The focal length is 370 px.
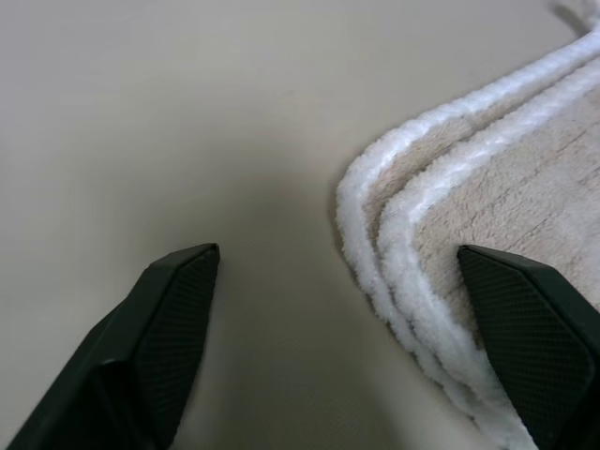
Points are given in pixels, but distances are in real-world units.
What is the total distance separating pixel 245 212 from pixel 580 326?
0.08 meters

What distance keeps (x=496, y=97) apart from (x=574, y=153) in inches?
1.27

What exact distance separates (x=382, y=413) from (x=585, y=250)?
7.6cm

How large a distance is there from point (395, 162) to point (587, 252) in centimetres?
6.1

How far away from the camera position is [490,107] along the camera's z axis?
0.427ft

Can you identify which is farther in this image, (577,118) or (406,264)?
(577,118)

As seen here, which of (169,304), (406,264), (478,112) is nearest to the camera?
(169,304)

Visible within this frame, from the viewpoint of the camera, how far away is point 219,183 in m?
0.11

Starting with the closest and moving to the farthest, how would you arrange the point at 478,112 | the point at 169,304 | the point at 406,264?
1. the point at 169,304
2. the point at 406,264
3. the point at 478,112

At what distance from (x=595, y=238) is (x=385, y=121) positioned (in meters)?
0.07

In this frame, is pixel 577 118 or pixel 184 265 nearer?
pixel 184 265

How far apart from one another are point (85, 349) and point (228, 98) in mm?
87

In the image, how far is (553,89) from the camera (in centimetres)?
13.8

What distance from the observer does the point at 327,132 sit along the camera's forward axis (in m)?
0.12

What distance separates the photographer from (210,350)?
0.286ft

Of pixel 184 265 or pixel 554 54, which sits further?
pixel 554 54

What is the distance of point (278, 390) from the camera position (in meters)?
0.09

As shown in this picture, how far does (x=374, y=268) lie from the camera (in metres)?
0.10

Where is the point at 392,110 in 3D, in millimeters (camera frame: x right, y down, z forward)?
(32, -40, 127)

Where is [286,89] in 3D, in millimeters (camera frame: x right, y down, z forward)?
(-5, -47, 126)

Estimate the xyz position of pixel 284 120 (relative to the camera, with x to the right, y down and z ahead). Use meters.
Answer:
(-0.005, -0.034, 0.119)

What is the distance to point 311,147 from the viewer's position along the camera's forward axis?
11.6cm

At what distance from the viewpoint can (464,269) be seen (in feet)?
0.29
